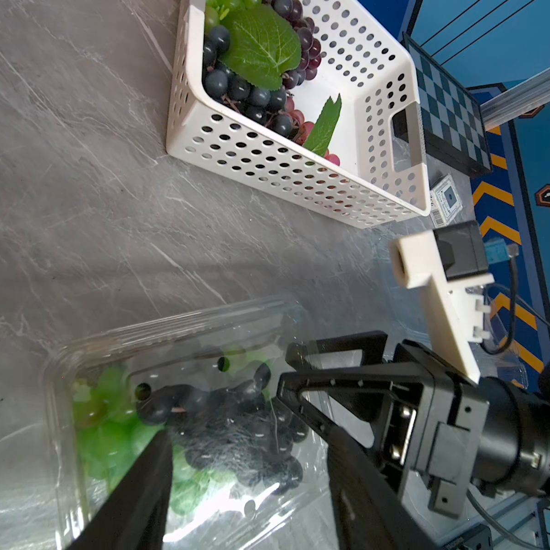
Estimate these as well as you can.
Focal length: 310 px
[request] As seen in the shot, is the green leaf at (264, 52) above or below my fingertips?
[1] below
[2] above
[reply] 2
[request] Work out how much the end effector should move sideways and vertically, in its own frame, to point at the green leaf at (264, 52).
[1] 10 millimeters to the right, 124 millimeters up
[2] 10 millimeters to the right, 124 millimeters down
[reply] 1
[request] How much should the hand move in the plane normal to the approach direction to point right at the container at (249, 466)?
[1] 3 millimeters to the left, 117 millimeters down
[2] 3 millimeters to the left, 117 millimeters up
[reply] 1
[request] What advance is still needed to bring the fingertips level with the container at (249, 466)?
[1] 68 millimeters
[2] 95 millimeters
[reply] 1
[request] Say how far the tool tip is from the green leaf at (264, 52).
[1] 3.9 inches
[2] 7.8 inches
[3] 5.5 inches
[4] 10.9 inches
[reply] 4
